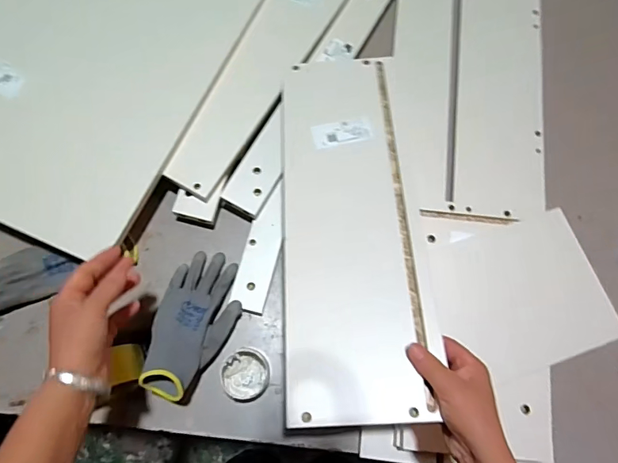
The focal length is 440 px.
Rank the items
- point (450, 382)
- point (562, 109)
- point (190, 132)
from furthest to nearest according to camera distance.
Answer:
point (562, 109) > point (190, 132) > point (450, 382)

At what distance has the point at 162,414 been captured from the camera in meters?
0.59

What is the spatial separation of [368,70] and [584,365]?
50.8 centimetres

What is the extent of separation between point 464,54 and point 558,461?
63.8 cm

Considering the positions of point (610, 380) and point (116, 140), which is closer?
point (610, 380)

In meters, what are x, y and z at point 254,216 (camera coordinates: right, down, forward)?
(-0.078, -0.022, 0.637)

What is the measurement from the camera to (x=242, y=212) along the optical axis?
64.0 centimetres

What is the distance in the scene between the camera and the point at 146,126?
0.82 metres

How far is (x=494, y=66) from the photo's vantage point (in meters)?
0.77

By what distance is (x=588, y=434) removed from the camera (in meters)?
0.59

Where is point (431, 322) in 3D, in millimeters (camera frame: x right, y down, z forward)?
(130, 96, 470)

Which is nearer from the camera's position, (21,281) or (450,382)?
(450,382)

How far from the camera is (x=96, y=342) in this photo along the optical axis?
405mm

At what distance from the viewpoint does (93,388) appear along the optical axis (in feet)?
1.29

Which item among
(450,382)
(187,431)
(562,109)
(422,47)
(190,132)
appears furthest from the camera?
(562,109)

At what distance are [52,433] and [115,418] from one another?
0.23 meters

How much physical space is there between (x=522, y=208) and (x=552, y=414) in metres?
0.29

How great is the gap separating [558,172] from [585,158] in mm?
49

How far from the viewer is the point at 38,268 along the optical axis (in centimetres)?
61.8

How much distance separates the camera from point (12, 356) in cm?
60.2

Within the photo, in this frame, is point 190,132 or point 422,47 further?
point 422,47

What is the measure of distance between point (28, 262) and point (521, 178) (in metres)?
0.74

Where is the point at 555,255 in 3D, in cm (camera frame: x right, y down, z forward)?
(34.6, 3.4, 62.3)
